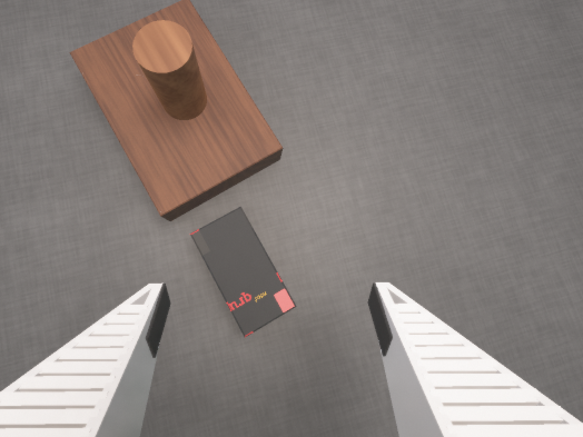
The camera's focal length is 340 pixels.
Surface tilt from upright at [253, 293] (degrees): 90
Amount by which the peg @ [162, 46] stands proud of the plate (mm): 41
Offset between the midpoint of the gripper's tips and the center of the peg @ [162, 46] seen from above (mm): 98
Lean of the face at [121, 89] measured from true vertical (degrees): 90
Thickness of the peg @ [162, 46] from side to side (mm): 22
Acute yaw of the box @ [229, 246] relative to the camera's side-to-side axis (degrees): 60
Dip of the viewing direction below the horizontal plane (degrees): 80
